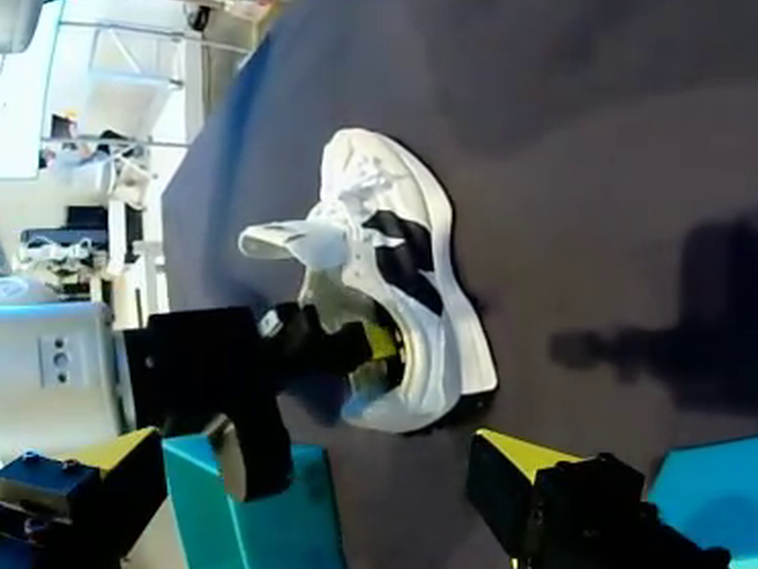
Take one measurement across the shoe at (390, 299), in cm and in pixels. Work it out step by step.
Physical size ≈ 21.0 cm
Edge pixels: (320, 184), (455, 405)
Apparent size = √((455 - 320)² + (405 - 184)²) = 259 px
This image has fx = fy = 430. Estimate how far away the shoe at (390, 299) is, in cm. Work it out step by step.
Depth = focal length × physical size / apparent size = 430 × 21.0 / 259 = 34.9 cm
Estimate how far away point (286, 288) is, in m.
0.60
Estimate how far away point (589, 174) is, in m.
0.26
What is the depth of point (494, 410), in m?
0.33
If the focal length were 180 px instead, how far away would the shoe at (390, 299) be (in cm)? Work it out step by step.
Depth = focal length × physical size / apparent size = 180 × 21.0 / 259 = 14.6 cm
